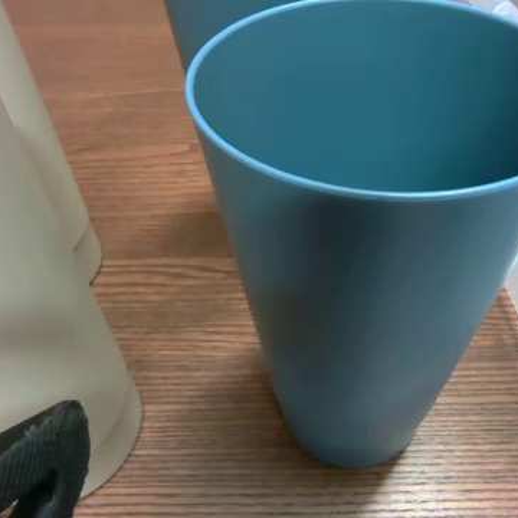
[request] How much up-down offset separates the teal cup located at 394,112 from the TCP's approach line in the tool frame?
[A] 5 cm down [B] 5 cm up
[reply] B
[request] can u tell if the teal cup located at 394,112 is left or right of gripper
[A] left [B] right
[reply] B
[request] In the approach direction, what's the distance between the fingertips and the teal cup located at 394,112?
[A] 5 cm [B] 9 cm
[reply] B
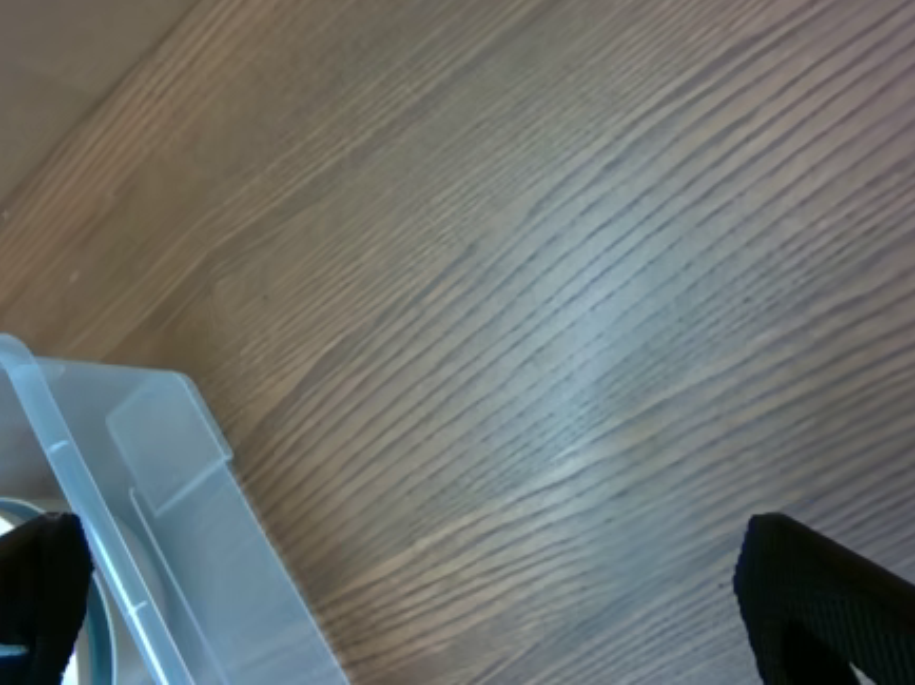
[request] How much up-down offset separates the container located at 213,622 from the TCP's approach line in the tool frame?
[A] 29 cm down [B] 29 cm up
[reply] A
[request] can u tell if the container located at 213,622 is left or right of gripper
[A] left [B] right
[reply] A
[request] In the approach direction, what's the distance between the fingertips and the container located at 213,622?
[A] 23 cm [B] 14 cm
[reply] A
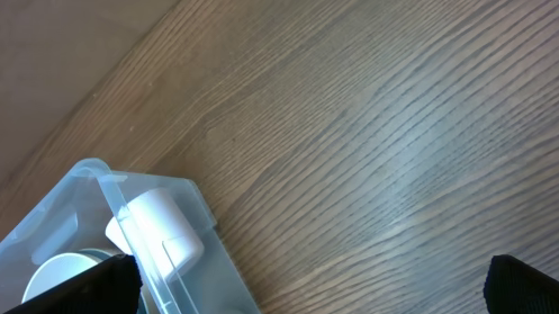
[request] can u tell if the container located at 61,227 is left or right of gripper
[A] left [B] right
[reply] A
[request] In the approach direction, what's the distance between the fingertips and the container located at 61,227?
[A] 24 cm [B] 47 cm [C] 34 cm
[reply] A
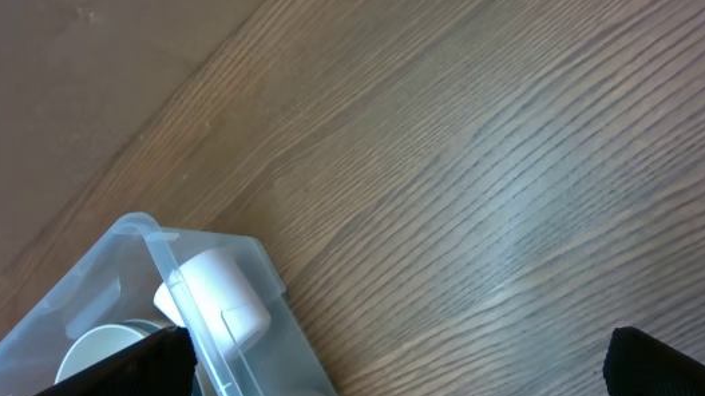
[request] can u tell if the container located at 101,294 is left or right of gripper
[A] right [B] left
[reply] B
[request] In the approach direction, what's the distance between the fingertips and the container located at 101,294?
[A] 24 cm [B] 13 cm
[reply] A
